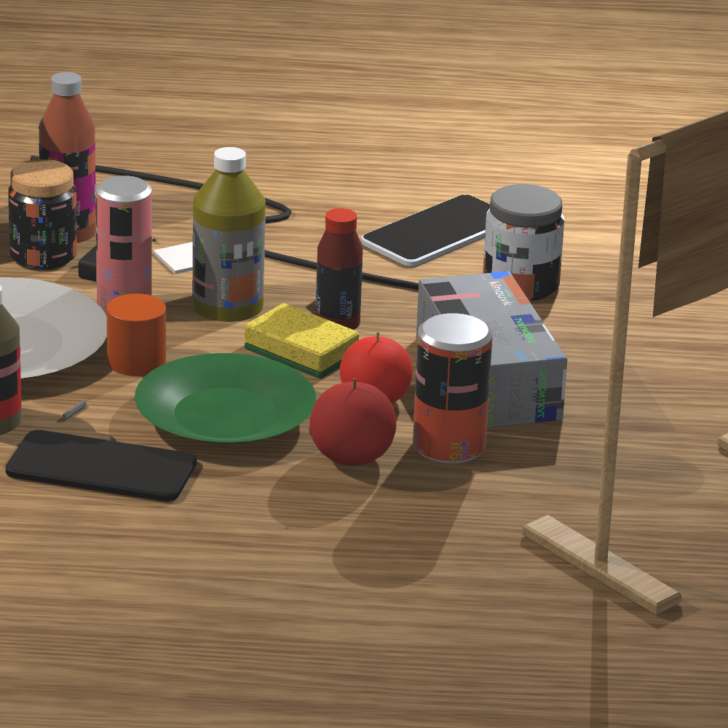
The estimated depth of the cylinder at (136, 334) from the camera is 2.85 meters.
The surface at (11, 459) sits 2.72 meters from the camera.
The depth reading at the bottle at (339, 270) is 2.93 meters.
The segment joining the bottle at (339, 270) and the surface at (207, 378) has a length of 0.18 meters.
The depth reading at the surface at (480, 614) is 2.54 meters.
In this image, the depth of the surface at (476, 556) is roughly 2.62 meters.
